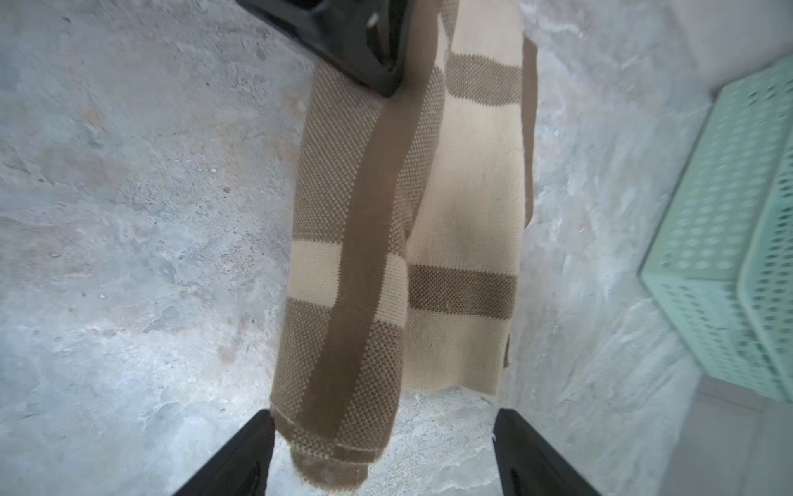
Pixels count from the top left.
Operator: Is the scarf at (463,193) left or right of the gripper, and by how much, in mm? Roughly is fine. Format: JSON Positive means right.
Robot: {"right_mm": 57}
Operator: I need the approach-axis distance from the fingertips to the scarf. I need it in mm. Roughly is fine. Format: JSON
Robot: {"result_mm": 155}
